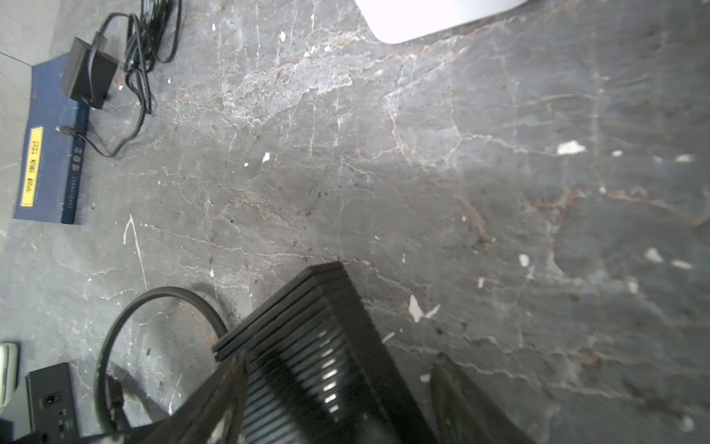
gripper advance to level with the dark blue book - 22.9 cm.
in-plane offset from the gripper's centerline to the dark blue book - 32.5 cm to the left, then 2.7 cm up.
